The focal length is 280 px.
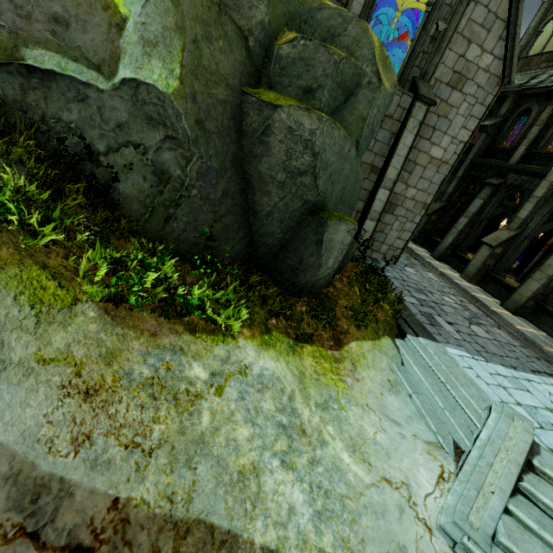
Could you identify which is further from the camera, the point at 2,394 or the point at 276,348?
the point at 276,348

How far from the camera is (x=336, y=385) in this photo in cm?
563

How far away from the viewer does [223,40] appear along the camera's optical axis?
5.38 meters

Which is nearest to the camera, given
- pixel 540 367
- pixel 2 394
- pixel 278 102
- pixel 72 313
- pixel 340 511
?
pixel 2 394

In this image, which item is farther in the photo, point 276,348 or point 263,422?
point 276,348

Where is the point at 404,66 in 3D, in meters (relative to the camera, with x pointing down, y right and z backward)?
(-7.13, 4.35, -9.38)

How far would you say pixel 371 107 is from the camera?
6.93 metres

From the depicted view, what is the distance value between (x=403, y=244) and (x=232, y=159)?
9.48 m

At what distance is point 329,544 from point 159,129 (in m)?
6.72

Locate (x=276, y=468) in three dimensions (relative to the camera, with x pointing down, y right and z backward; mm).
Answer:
(2673, 6, -3844)

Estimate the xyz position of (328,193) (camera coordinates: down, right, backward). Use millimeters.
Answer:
(-2039, 1292, -6832)

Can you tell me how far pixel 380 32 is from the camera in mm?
13453

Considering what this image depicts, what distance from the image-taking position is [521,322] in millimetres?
10742

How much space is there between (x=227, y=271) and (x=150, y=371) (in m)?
3.08

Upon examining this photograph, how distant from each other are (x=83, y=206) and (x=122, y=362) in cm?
282

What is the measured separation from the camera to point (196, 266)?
5.33 m

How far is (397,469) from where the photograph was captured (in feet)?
15.0

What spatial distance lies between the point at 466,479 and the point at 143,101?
8162 millimetres

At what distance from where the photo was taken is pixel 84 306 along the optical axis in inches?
143

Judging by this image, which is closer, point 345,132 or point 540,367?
point 345,132

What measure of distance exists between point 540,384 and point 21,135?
12.5m

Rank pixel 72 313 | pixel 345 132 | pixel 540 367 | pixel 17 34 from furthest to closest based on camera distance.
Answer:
pixel 540 367 → pixel 345 132 → pixel 17 34 → pixel 72 313

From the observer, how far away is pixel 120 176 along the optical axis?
5047 mm
